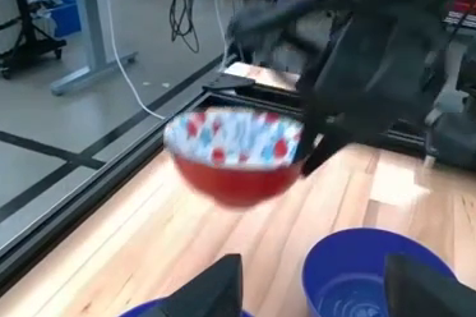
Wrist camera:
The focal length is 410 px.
Q1. Check the wrist cam and decide if the hand goes up or down to aim at the blue bowl near (342, 278). Answer in a sentence.
A1. To line up on the blue bowl near (342, 278), the camera view shows the gripper should go down.

Q2. Along the gripper's pointing direction, would the blue bowl near (342, 278) lie beyond a 16 cm advance?
A2. yes

Q3. Is the blue bowl near (342, 278) to the gripper's left or to its right? Answer in a sentence.
A3. Compared with the jaws, the blue bowl near (342, 278) is off to the right.

